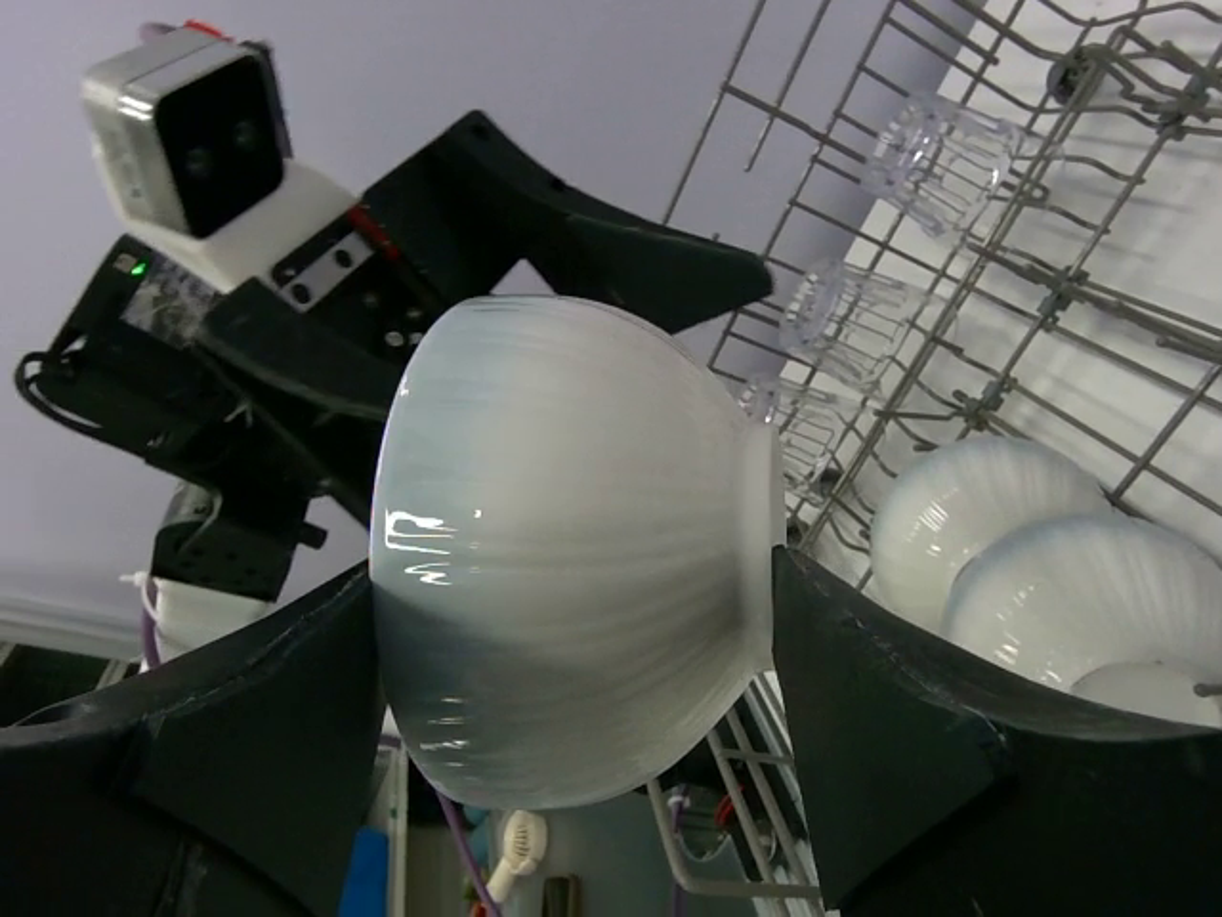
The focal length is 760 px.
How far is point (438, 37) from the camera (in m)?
0.597
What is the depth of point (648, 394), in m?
0.150
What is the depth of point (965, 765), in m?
0.065
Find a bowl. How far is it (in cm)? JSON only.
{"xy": [575, 537], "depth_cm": 13.3}
